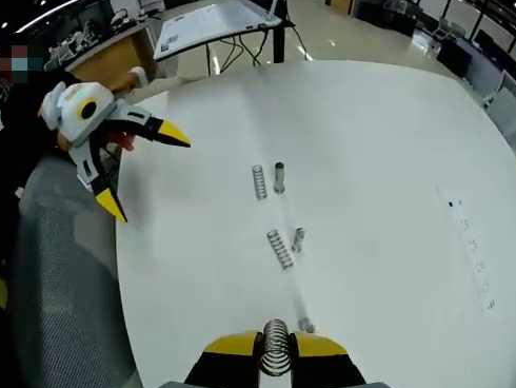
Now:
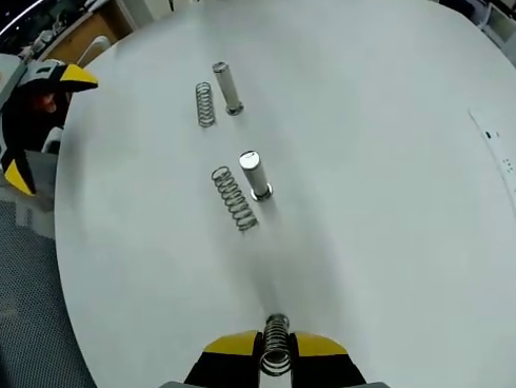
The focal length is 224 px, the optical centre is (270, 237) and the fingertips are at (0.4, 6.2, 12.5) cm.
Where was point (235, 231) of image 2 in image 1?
[280, 269]
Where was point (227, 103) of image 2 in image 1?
[275, 184]
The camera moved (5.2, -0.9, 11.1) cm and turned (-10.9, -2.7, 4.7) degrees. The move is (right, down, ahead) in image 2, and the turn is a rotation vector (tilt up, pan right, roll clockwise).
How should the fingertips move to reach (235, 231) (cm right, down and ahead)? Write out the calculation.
Match in image 1: (280, 269)
Lens distortion: small
With the camera's turn undone = (280, 269) rotated by (10.9, 2.7, -4.7) degrees = (291, 225)
Shift in x = 291 - 235 = 56 px
Pixels from centre = 291 - 270 = 21 px
Depth = (focal length * move right - pixels from centre * move ahead) / shift = (224 * 5.2 - 21 * 11.1) / 56 = (1164.8 - 233.1) / 56 = 931.7 / 56 = 16.6 cm
Right of the camera = (x - centre x) * depth / focal length = (235 - 270) * 16.6 / 224 = -2.6 cm
Down from the camera = (y - centre y) * depth / focal length = (231 - 237) * 16.6 / 224 = -0.4 cm
From the fingertips = (right, down, depth) - fingertips = (-2.6, -0.4, 16.6) - (0.4, 6.2, 12.5) = (-3.0, -6.6, 4.1) cm
Would the fingertips close on that exact spot? no
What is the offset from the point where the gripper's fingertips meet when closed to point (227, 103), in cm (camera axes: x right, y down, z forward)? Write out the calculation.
Match in image 1: (275, 184)
Lens distortion: too large to triangulate
Estimated depth ~ 17.1 cm
Right of the camera ~ -3.8 cm
Down from the camera ~ -11.8 cm
From the fingertips = (right, down, depth) - fingertips = (-3.8, -11.8, 17.1) - (0.4, 6.2, 12.5) = (-4.2, -18.0, 4.6) cm
Would the fingertips close on that exact spot? no
